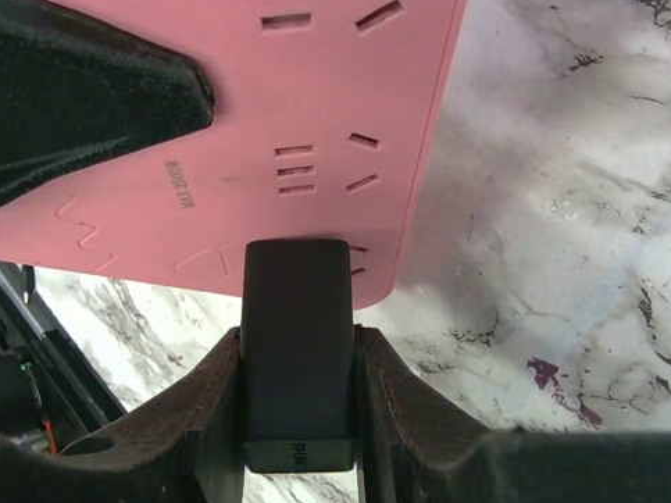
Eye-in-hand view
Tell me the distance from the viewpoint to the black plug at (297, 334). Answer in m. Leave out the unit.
0.121

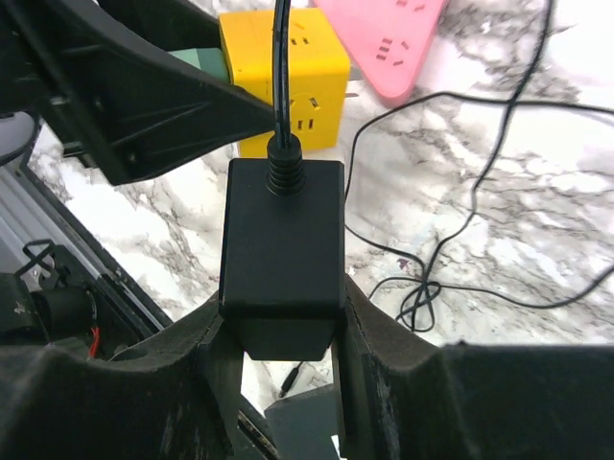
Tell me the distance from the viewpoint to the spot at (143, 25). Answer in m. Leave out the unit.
0.203

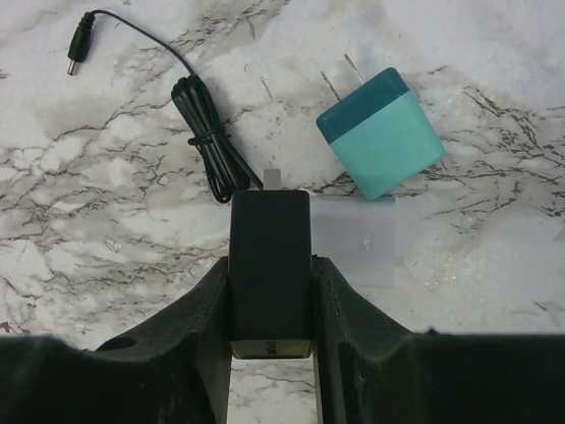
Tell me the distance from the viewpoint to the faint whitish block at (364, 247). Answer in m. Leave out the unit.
0.186

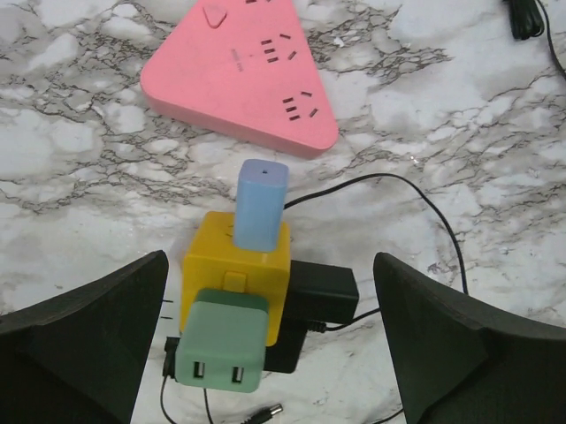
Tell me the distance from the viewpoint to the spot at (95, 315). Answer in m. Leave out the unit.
0.093

